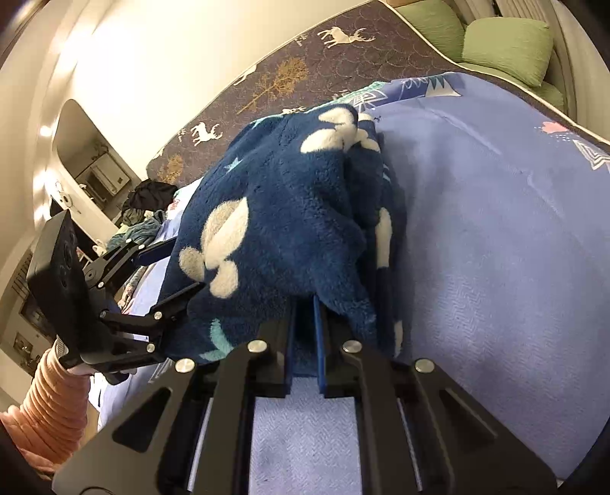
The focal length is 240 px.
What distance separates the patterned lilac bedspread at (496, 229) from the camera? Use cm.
roughly 12.1 centimetres

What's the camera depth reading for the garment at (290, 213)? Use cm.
roughly 12.8 centimetres

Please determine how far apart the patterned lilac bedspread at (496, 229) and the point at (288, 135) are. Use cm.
roughly 17.8 centimetres

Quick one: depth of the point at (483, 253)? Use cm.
roughly 11.6 centimetres

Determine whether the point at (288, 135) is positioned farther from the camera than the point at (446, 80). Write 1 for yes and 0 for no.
0

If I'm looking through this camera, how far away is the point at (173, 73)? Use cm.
roughly 109.2 centimetres

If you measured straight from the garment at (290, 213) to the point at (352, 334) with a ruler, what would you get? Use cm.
roughly 7.1 centimetres

